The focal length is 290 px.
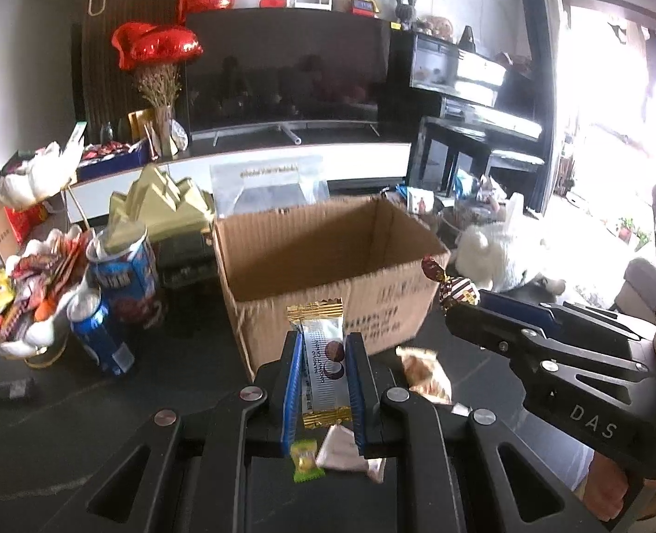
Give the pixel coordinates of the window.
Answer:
[615,106]

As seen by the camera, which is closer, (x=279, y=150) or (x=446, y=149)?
(x=279, y=150)

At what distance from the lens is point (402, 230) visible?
14.28 inches

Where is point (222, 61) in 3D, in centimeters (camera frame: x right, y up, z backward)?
(-54.1, 107.2, -112.6)

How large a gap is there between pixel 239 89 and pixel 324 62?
1.630 feet

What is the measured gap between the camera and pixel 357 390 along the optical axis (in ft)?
0.28

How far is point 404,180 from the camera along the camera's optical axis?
5.329ft

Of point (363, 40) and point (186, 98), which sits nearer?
point (186, 98)

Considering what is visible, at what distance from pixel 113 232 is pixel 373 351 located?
42.8 centimetres

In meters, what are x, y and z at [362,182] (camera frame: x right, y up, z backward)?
(0.191, 0.470, -1.543)

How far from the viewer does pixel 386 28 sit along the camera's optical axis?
4.038ft

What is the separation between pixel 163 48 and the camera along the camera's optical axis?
797 millimetres

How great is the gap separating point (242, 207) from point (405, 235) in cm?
27.8

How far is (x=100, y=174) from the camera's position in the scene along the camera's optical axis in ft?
3.26

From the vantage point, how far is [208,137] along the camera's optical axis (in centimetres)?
136.8

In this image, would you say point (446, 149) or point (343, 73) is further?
point (446, 149)

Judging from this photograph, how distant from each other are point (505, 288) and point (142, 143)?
1518mm

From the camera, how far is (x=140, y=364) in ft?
1.01
